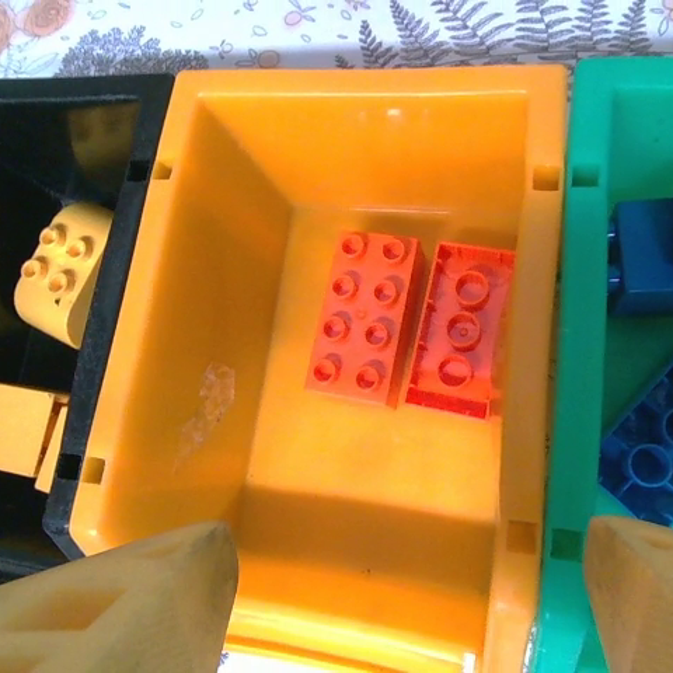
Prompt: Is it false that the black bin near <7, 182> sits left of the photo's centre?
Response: no

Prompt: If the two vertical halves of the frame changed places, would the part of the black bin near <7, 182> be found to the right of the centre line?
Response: yes

